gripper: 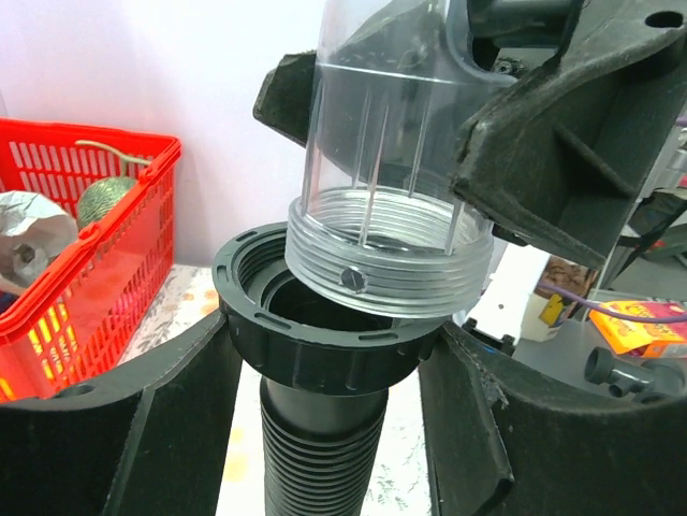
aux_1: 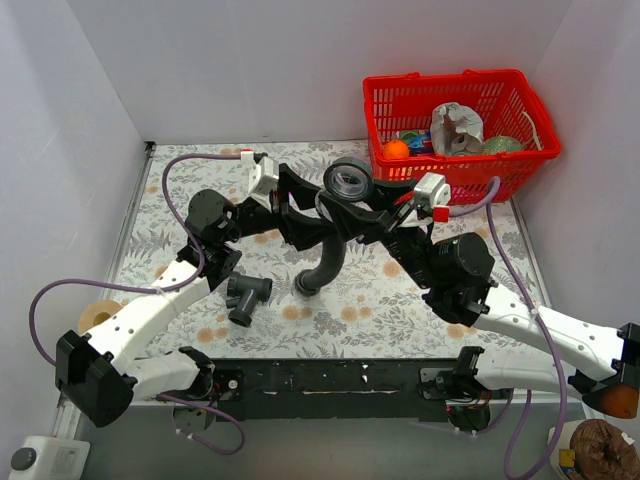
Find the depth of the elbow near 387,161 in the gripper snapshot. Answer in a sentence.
From where the picture was taken, the elbow near 387,161 in the gripper snapshot is about 8.9 cm away.
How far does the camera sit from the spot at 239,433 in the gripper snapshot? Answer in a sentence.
The spot at 239,433 in the gripper snapshot has a depth from the camera of 53.1 cm.
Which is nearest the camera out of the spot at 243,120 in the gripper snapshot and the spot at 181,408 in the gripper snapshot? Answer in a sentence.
Weighing the spot at 243,120 in the gripper snapshot against the spot at 181,408 in the gripper snapshot for camera distance, the nearer is the spot at 181,408 in the gripper snapshot.
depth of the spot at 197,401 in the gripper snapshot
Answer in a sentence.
The distance between the camera and the spot at 197,401 in the gripper snapshot comes out to 9.5 cm.
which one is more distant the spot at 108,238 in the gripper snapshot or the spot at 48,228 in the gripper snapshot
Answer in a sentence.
Out of the spot at 108,238 in the gripper snapshot and the spot at 48,228 in the gripper snapshot, the one further from the camera is the spot at 48,228 in the gripper snapshot.
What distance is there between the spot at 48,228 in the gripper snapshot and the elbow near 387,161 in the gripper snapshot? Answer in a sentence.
The actual distance between the spot at 48,228 in the gripper snapshot and the elbow near 387,161 in the gripper snapshot is close to 67.1 cm.
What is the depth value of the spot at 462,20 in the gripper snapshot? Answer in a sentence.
As far as I can tell, the spot at 462,20 in the gripper snapshot is 8.0 cm from the camera.
